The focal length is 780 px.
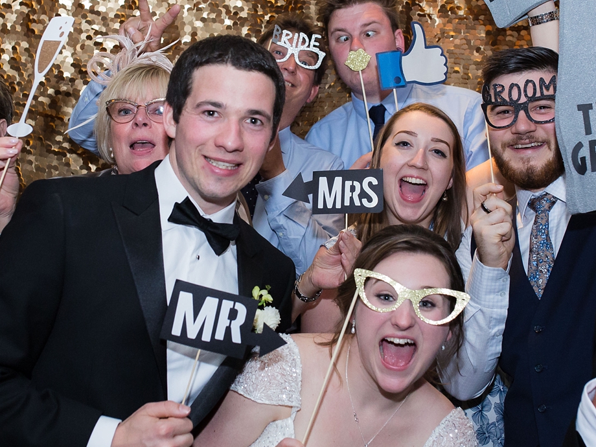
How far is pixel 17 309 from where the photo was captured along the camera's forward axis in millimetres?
1480

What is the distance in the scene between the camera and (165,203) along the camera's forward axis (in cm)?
166

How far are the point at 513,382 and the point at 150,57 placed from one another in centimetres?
147

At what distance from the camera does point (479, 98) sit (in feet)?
9.72

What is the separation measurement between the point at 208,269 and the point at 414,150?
92 centimetres

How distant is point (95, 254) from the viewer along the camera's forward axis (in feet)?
5.09

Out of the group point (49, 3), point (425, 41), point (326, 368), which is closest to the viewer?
point (326, 368)

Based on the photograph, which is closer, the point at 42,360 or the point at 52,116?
the point at 42,360

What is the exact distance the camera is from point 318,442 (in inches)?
71.3

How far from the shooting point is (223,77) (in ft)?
5.34

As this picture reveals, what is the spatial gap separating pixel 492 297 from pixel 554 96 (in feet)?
1.89

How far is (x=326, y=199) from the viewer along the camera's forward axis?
6.61 ft

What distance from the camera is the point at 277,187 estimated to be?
2.76m

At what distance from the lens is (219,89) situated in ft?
5.35

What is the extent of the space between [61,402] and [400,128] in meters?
1.34

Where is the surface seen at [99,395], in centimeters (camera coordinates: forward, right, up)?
(155, -39, -34)

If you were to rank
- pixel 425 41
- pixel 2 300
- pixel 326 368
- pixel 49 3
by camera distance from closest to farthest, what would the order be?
pixel 2 300
pixel 326 368
pixel 425 41
pixel 49 3

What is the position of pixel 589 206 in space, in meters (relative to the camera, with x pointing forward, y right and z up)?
(1.87, 0.69, 0.04)

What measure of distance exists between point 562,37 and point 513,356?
81cm

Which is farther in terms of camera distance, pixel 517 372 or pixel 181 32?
pixel 181 32

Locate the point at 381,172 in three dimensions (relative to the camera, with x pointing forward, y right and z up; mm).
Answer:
(1997, 212, 130)

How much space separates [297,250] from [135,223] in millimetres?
1223

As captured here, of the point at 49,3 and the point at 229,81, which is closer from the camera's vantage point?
the point at 229,81
